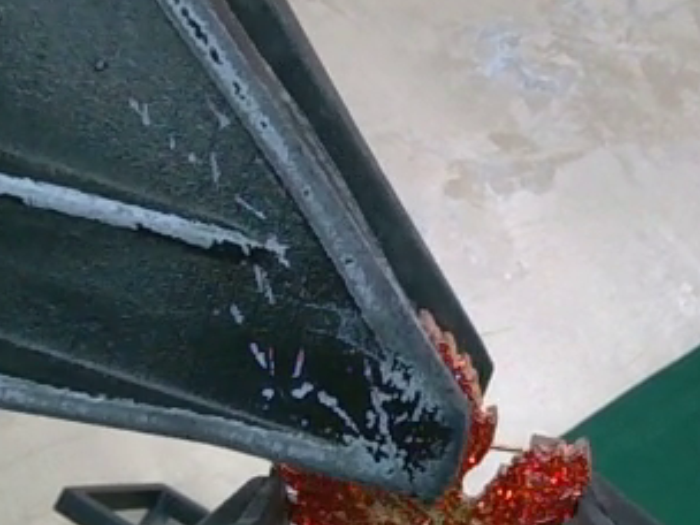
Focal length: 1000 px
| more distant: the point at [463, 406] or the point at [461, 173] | the point at [461, 173] |
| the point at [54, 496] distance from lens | 51 cm |
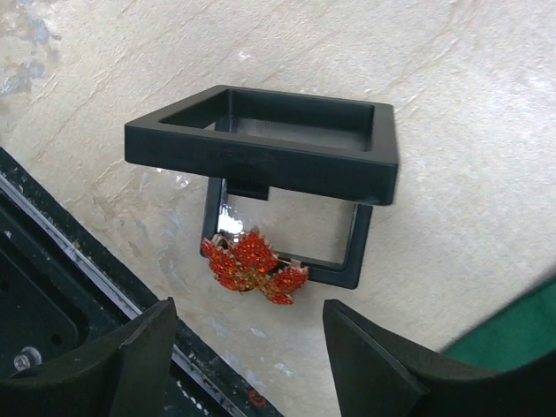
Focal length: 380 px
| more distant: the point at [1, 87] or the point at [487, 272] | the point at [1, 87] |
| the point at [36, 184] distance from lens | 20 cm |
